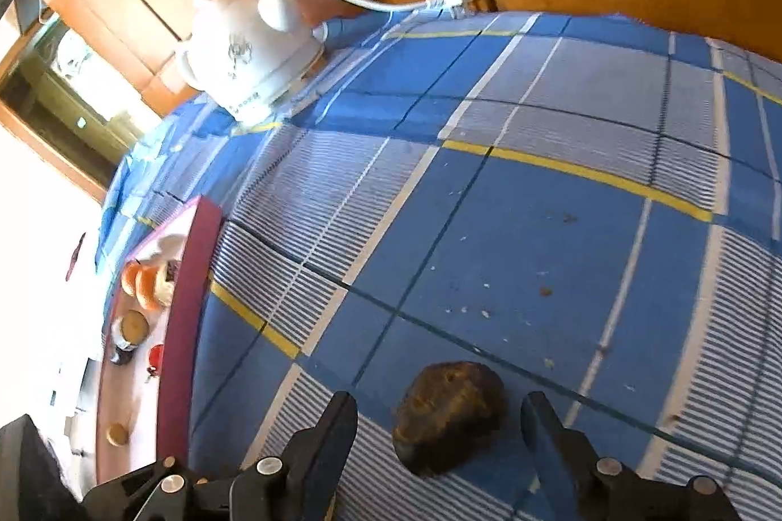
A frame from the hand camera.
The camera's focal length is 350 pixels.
<question>Quick check: width of the dark brown fruit at (453, 405)?</question>
<answer>Around 1.8 inches</answer>
<question>depth of the dark brown fruit at (453, 405)</question>
<answer>Around 4.5 inches</answer>
